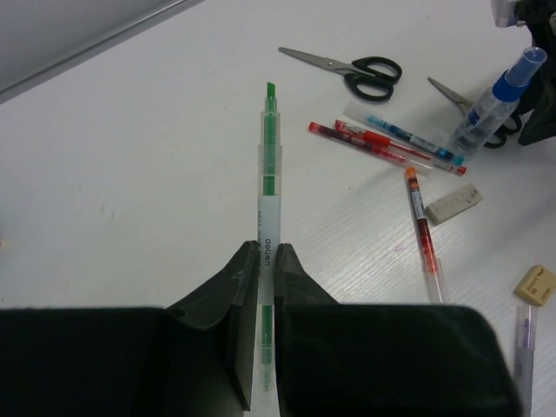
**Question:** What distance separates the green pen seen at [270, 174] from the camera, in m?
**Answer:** 0.135 m

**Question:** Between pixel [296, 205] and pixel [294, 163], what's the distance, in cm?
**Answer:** 5.0 cm

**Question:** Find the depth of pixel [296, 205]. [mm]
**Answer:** 356 mm

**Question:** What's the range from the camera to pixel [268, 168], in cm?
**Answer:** 13.5 cm

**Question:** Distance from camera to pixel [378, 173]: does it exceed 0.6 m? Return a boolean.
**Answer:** false

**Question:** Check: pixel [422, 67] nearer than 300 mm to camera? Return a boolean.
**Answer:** false

